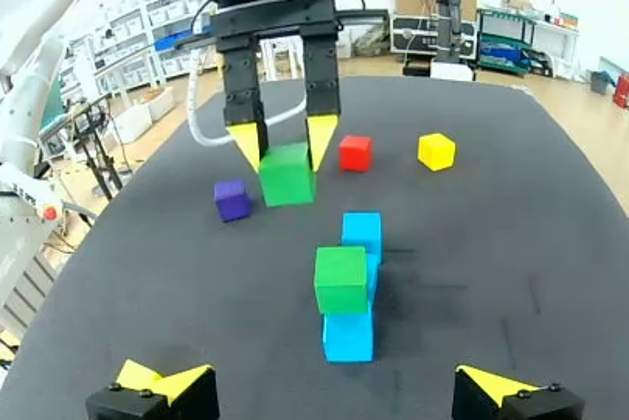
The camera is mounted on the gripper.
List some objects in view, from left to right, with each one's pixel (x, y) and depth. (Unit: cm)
- purple cube: [232, 201], 30.3 cm
- blue cube: [347, 338], 19.5 cm
- red cube: [356, 153], 34.7 cm
- blue cube: [364, 229], 25.3 cm
- yellow cube: [435, 151], 34.3 cm

